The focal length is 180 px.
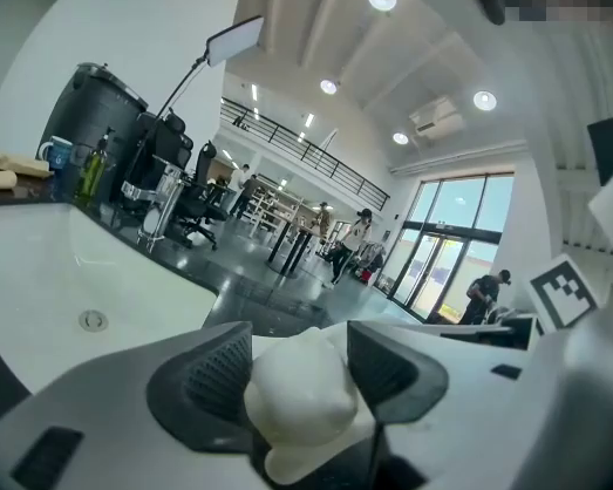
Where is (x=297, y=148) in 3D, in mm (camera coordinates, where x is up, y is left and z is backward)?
(3310, 304, -5517)

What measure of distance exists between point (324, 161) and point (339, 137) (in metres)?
1.05

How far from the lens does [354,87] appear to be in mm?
4478

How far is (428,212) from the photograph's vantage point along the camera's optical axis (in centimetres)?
486.8

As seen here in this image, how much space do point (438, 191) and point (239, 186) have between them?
20.288 ft

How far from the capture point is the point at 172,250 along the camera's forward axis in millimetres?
350

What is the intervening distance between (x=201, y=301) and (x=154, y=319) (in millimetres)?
91

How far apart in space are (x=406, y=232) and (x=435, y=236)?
109.2 cm

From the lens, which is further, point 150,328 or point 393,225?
point 393,225

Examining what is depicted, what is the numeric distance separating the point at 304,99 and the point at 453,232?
6291mm

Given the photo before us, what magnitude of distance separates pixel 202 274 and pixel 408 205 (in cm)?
648.1

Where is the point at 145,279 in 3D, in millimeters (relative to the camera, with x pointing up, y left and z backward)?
(-61, 262, -226)

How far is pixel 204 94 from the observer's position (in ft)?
6.80

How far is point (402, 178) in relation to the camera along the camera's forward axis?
601.0 centimetres

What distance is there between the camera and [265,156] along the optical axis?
529.9 cm

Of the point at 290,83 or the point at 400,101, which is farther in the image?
the point at 290,83

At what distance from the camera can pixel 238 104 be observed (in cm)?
498.1

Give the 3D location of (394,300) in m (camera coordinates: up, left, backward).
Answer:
(-1.673, -2.609, -4.880)

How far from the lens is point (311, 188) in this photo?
6.05m

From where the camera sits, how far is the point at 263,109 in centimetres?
518.4

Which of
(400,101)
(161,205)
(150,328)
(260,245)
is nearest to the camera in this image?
(150,328)

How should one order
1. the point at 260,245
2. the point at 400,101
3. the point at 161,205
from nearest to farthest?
the point at 161,205 < the point at 260,245 < the point at 400,101

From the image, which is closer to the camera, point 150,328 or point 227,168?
point 150,328
